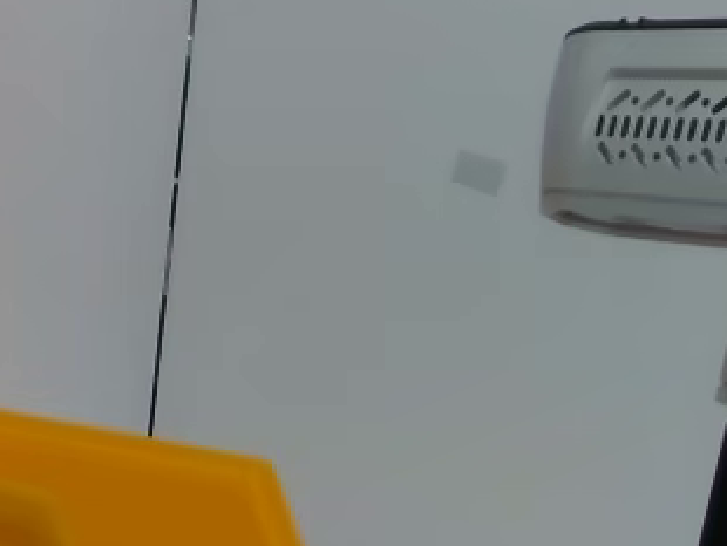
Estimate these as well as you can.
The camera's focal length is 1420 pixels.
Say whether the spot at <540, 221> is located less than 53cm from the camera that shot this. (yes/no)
no

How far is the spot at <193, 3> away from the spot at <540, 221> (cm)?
26.3

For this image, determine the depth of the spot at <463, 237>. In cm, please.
84.7

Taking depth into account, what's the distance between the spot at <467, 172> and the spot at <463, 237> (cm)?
3.8

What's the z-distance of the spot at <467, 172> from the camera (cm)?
84.8

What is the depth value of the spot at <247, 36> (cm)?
89.5

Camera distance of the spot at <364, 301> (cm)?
86.5

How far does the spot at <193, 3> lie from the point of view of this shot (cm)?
91.0

